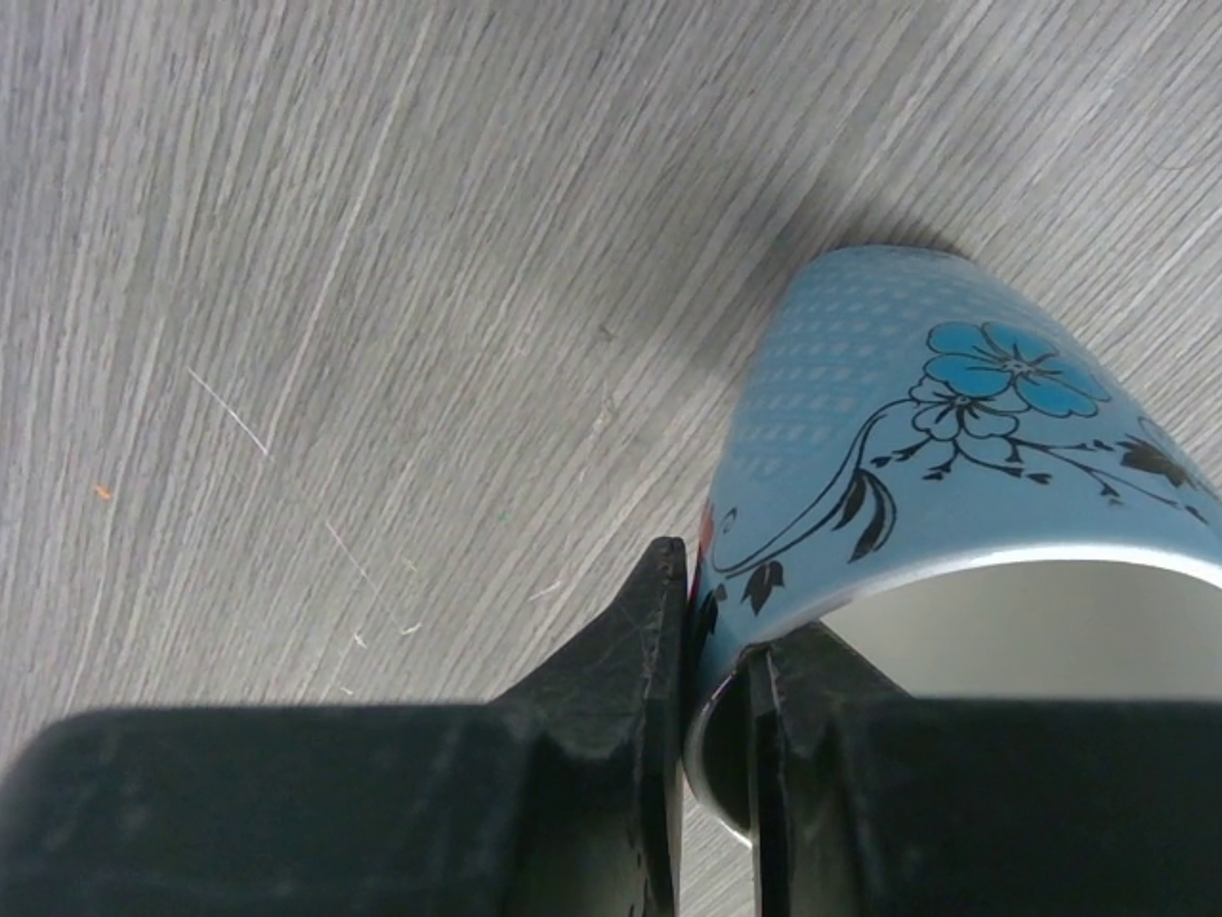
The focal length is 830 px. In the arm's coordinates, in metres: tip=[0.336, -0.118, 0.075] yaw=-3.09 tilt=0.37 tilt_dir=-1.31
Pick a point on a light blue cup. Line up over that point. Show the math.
Light blue cup: pixel (961, 507)
Spot straight below the gripper: (718, 568)
Offset right in the image ≈ 0.033 m
Offset up in the image ≈ 0.036 m
Image right, in the arm's axes = (cos(yaw), sin(yaw)) = (cos(-3.09), sin(-3.09)) = (-0.999, -0.052)
Image up, in the arm's axes = (-sin(yaw), cos(yaw)) = (0.052, -0.999)
Move = offset right · image right + offset up · image up = 0.033 · (-0.999, -0.052) + 0.036 · (0.052, -0.999) = (-0.031, -0.038) m
Target = tip + move = (0.336, -0.118) + (-0.031, -0.038) = (0.305, -0.156) m
Distance to move = √((-0.031)² + (-0.038)²) = 0.049 m
Lined up already (within 0.02 m)? 0.049 ≥ 0.02, so no
